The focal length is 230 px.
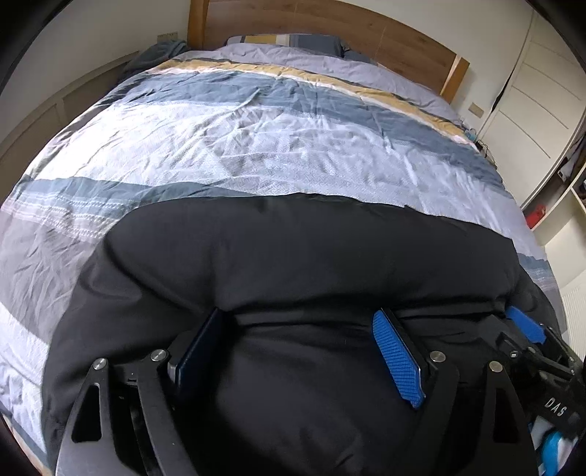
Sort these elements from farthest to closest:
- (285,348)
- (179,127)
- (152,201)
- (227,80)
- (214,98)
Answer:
(227,80)
(214,98)
(179,127)
(152,201)
(285,348)

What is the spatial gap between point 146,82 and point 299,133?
26.60 inches

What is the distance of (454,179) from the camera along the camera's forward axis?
0.471 meters

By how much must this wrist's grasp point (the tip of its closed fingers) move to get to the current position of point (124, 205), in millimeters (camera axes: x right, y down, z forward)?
(-233, -94, 104)

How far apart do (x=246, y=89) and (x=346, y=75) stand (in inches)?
24.16

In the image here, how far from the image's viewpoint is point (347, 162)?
1.251 feet

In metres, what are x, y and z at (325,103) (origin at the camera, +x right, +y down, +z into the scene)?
(0.081, -0.419, 0.548)

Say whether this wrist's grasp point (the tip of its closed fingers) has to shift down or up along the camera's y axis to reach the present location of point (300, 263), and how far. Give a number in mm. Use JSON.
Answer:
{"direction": "up", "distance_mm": 28}

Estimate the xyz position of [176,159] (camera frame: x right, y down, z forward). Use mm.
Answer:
(-192, -142, 300)

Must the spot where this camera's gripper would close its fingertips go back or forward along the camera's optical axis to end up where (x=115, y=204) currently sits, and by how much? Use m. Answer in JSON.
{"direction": "forward", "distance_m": 0.101}

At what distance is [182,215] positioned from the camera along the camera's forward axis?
0.113m

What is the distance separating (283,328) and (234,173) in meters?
0.257

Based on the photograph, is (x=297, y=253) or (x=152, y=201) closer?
(x=297, y=253)

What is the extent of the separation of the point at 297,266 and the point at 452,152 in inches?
32.46

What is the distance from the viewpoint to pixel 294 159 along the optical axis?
350mm

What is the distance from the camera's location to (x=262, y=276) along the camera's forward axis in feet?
0.348

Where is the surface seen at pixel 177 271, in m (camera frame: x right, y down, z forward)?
(-0.063, 0.012, 0.106)

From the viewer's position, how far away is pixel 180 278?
0.349ft

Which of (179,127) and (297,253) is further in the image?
(179,127)

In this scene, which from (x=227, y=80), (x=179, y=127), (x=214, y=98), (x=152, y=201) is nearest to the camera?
(x=152, y=201)

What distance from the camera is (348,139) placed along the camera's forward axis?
43.5 centimetres

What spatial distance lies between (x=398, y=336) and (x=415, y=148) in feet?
1.992

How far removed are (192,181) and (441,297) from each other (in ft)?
1.015

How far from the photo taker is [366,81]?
832 millimetres

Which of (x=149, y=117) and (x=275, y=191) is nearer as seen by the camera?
(x=275, y=191)

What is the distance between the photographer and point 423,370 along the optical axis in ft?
0.201

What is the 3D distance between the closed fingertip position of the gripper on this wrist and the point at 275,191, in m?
0.206
